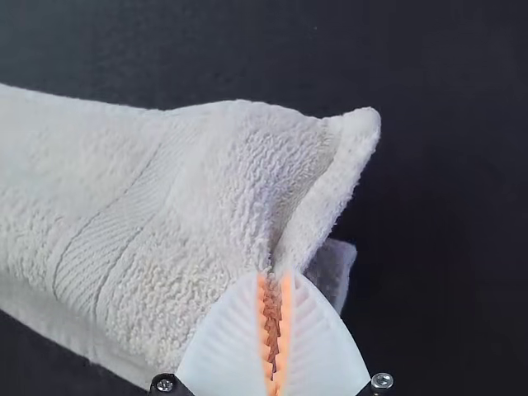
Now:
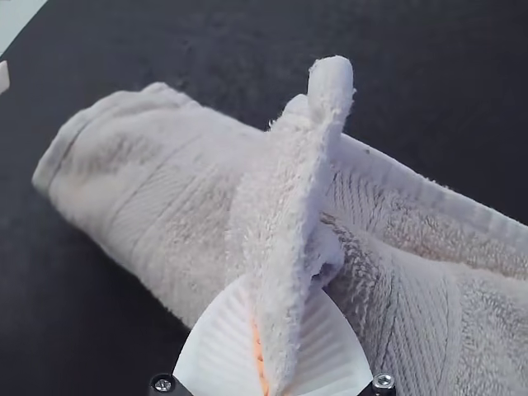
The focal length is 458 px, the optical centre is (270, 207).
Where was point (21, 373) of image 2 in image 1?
out of view
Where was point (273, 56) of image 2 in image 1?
out of view
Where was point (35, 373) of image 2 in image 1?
out of view
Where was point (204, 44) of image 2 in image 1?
out of view
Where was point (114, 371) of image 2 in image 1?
out of view
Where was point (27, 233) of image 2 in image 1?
out of view
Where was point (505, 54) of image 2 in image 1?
[83, 12]
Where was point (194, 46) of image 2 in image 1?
out of view
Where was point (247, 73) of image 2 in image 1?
out of view
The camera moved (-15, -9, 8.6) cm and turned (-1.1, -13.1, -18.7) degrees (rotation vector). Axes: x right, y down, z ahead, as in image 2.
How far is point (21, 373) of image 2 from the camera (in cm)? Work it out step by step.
In image 1: out of view, so can't triangulate
Depth ≈ 22.5 cm
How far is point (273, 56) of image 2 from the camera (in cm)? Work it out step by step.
In image 1: out of view, so can't triangulate
Depth ≈ 25.5 cm
